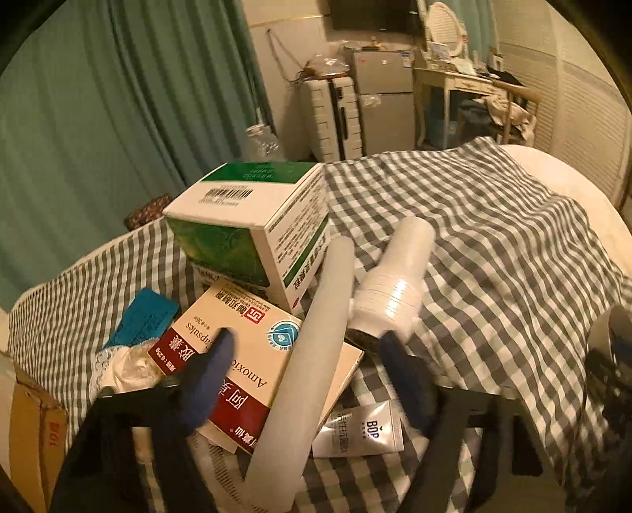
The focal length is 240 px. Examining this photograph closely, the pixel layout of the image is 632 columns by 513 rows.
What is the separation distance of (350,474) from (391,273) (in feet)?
0.398

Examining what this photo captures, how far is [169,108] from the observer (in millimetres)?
1250

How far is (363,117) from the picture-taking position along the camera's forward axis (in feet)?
3.947

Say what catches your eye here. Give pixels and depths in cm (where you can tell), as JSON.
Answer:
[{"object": "long white tube", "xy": [313, 354], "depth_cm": 10.5}, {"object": "small white BOP tube", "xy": [364, 429], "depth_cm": 11.0}, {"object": "checked cloth", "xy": [473, 236], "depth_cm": 16.9}, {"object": "green-and-white carton", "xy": [253, 220], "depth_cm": 11.5}, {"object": "red-and-cream Amoxicillin capsule box", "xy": [237, 354]}]

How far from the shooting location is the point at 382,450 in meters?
0.101

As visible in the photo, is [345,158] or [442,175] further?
[345,158]

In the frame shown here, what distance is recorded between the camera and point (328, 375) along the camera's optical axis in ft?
0.331

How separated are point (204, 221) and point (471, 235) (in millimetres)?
202

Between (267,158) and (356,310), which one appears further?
(267,158)

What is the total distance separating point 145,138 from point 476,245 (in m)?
1.944

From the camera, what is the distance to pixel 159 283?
211mm

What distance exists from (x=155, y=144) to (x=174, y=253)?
5.761 ft

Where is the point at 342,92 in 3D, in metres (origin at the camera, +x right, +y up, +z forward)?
(0.204, 0.990, 1.076)

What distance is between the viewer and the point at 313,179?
0.458 feet

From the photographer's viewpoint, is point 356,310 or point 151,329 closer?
point 356,310

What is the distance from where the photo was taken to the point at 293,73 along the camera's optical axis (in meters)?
1.243

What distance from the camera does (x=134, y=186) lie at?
3.869 ft

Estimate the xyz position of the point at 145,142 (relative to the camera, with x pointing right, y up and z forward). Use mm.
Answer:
(-1146, 919, 1282)
